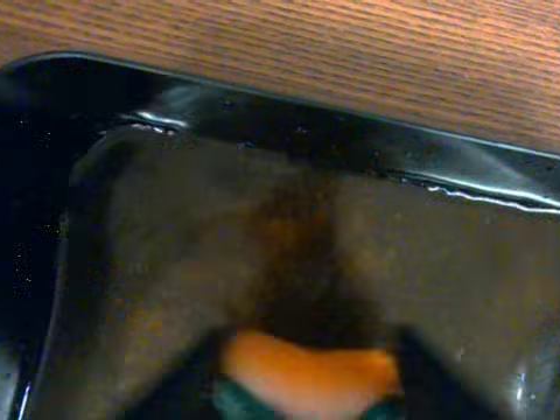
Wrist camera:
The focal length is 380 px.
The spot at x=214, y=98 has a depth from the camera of 8.8 cm.
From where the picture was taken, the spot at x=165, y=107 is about 10.5 cm away.
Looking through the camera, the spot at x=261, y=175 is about 11.8 cm away.
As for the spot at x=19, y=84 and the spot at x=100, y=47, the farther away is the spot at x=100, y=47.
